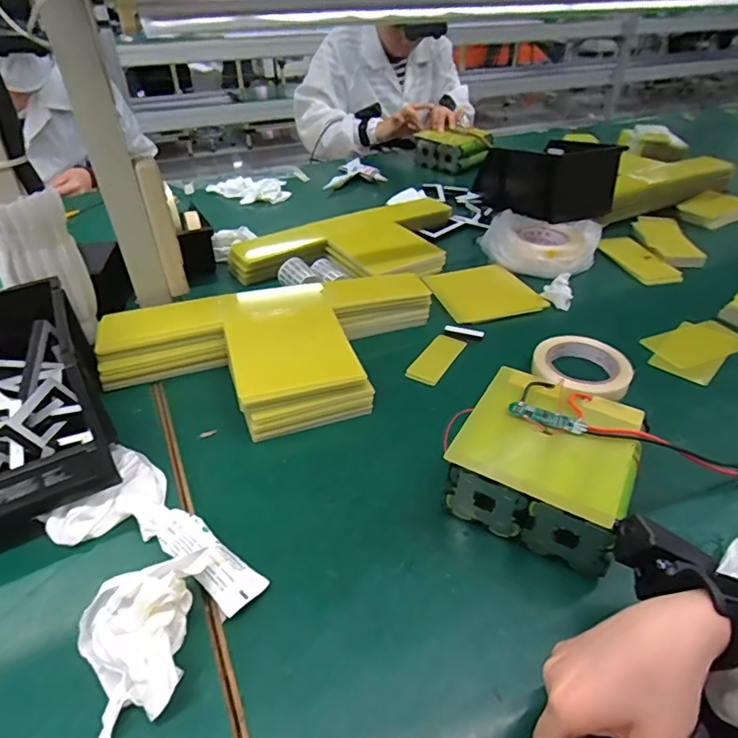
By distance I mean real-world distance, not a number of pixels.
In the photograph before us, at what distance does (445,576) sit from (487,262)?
575 millimetres

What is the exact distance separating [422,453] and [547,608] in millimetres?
187

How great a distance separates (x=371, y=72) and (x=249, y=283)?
32.17 inches

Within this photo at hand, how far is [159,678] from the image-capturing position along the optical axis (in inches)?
13.12

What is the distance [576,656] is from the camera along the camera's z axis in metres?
0.305

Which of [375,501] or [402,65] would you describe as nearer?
[375,501]

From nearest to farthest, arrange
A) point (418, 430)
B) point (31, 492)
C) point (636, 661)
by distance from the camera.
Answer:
point (636, 661) < point (31, 492) < point (418, 430)

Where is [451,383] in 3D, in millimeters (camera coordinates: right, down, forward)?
(100, 18, 618)

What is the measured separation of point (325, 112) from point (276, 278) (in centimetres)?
73.2

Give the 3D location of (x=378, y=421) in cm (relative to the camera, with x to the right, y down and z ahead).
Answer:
(1.0, 5.7, 56.2)

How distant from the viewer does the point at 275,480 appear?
49.0cm

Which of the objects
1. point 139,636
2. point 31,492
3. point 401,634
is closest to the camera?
point 139,636

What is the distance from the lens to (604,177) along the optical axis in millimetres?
941

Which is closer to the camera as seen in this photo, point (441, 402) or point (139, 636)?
point (139, 636)

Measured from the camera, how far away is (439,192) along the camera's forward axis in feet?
3.516

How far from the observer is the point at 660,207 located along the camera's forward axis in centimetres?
102.2

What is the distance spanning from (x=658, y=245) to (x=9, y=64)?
3.840 feet

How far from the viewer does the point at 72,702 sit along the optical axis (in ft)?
1.135

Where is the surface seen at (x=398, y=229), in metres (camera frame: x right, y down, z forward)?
(0.049, -0.233, 0.857)

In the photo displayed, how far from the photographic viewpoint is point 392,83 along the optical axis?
4.330 ft

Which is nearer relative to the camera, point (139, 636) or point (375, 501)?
point (139, 636)

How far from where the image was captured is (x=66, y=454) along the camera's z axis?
43.8cm

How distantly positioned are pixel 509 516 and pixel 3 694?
15.25 inches
